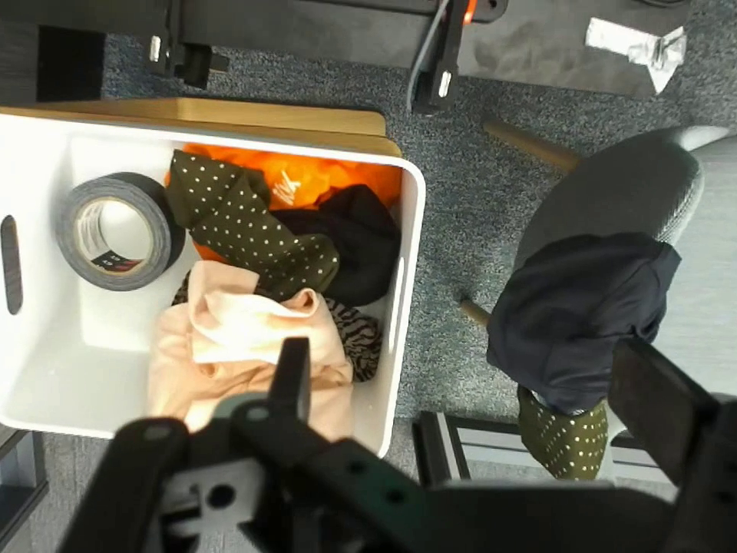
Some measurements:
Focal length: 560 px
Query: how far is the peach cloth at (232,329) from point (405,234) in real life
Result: About 19.2 centimeters.
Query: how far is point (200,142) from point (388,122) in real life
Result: About 80.1 centimeters.
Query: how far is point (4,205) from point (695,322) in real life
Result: About 89.9 centimeters.
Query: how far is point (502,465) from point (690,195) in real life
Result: About 114.7 centimeters.
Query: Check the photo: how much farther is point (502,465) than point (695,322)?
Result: About 65.5 centimeters.
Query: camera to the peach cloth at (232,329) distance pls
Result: About 54.6 centimeters.
